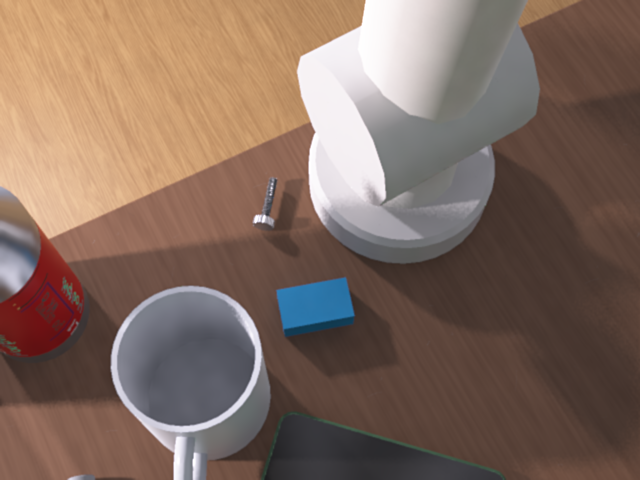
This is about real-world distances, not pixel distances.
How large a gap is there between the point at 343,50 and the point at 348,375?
209 millimetres

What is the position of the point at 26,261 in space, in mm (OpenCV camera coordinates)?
(-153, 11, 446)

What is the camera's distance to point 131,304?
564mm

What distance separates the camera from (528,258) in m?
0.58

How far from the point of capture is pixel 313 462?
51.7 cm

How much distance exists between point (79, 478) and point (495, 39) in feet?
1.12

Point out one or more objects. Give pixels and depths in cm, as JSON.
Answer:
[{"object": "bolt", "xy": [267, 207], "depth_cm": 58.1}]

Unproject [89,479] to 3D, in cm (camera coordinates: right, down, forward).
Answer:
(-13.7, 14.2, 50.7)

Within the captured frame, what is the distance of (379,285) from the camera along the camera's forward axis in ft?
1.87

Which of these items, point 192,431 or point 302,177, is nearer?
point 192,431

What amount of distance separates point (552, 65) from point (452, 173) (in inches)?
6.31

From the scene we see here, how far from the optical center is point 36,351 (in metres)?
0.53

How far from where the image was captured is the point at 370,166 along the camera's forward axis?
0.46 meters

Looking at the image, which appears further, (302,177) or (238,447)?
(302,177)

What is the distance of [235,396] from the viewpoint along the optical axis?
0.54 metres

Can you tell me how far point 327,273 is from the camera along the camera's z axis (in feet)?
1.88

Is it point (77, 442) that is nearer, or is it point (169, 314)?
point (169, 314)

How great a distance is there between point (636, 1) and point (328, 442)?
415 mm
